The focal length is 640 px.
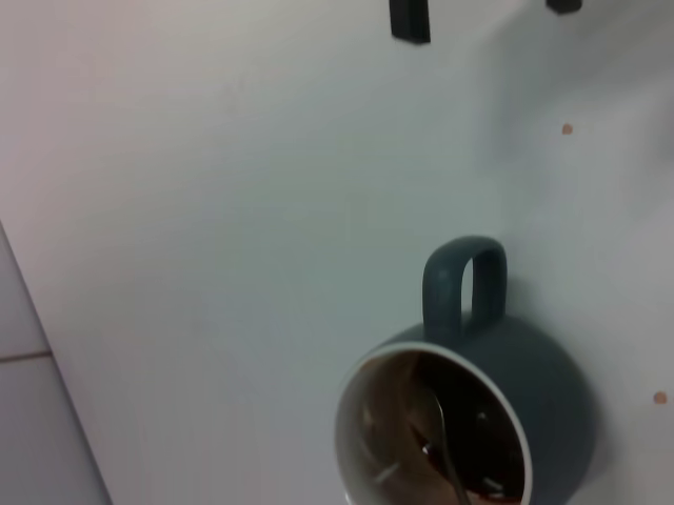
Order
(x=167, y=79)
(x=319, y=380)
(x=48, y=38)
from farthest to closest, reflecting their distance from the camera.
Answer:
(x=48, y=38) > (x=167, y=79) > (x=319, y=380)

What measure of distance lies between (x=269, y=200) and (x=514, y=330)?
0.559 ft

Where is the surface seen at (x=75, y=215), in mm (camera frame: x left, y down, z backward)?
(188, -30, -478)

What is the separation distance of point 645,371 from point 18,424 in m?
0.39

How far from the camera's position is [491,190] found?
30.6 centimetres

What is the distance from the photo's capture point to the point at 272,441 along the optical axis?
38.1cm

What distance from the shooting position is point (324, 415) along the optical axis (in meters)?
0.36

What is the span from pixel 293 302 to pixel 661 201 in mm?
195

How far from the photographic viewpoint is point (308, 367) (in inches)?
14.41

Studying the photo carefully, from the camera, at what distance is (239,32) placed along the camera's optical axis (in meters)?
0.39

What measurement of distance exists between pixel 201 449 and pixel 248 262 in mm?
126

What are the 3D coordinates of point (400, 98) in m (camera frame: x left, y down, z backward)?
(-0.036, -0.081, -0.331)

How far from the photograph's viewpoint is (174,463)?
426mm

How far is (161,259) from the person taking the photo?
43.0 centimetres

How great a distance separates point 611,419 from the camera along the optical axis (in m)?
0.28

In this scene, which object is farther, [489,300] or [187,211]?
[187,211]

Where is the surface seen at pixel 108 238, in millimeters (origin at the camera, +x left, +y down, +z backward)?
(157, -12, -458)

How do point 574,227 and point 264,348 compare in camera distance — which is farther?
point 264,348

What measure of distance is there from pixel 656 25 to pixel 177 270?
0.985 ft

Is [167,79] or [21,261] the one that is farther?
[21,261]

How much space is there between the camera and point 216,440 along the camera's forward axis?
405mm

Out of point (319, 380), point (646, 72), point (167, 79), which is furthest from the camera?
point (167, 79)

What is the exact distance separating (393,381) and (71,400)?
1.005 feet
